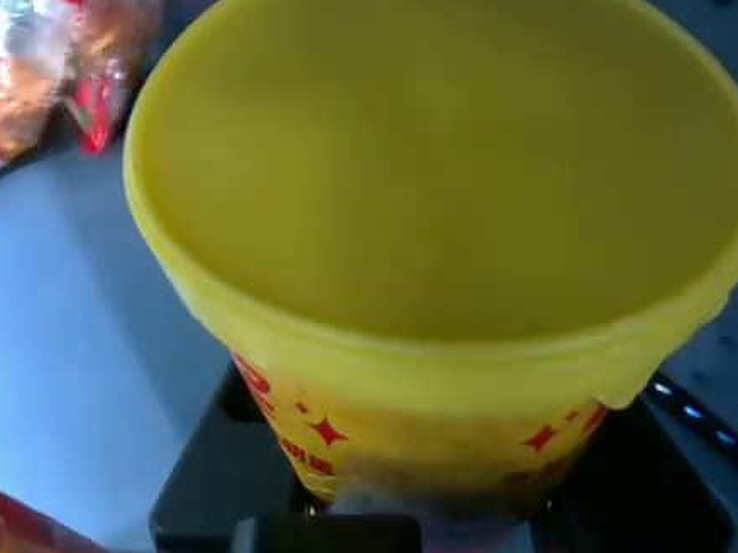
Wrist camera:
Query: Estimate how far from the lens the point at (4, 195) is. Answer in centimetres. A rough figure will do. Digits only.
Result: 45
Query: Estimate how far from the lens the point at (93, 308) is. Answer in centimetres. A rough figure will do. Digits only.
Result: 37
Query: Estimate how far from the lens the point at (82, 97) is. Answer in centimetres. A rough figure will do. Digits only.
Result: 48
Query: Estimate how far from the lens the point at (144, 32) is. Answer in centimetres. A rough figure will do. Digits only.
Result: 49
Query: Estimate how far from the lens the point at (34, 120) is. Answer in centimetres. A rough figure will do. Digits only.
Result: 47
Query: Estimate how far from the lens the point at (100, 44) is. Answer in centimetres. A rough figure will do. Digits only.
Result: 47
